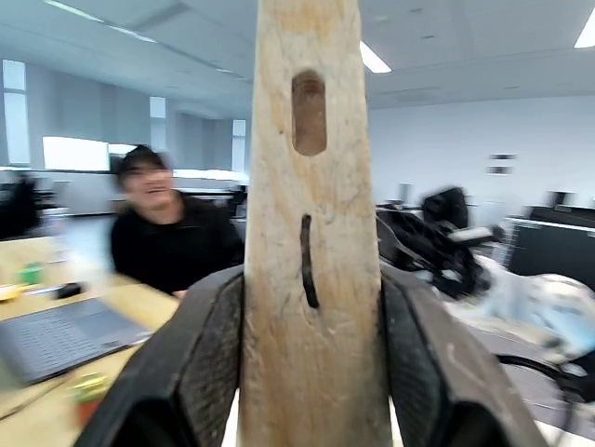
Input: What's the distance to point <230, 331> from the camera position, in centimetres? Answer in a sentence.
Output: In this image, the depth of point <230, 331> is roughly 7 centimetres.
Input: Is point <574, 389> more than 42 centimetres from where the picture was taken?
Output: No.
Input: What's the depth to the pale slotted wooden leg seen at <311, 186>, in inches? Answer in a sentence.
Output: From the viewpoint of this photo, the pale slotted wooden leg seen at <311, 186> is 3 inches away.
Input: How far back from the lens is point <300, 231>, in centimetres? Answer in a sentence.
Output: Seen from the camera, point <300, 231> lies at a depth of 8 centimetres.
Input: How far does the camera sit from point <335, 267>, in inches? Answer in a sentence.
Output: Point <335, 267> is at a depth of 3 inches.
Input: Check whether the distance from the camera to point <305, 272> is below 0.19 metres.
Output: Yes.
